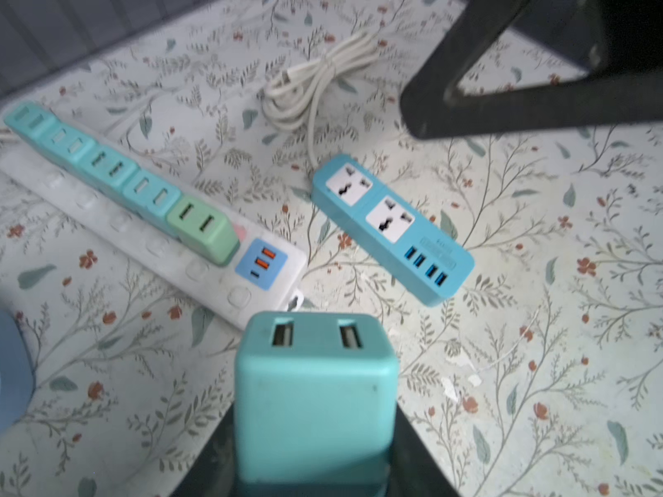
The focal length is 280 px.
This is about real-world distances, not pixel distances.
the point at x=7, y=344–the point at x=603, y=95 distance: 36 cm.
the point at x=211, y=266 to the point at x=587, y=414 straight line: 33 cm.
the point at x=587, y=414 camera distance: 24 cm.
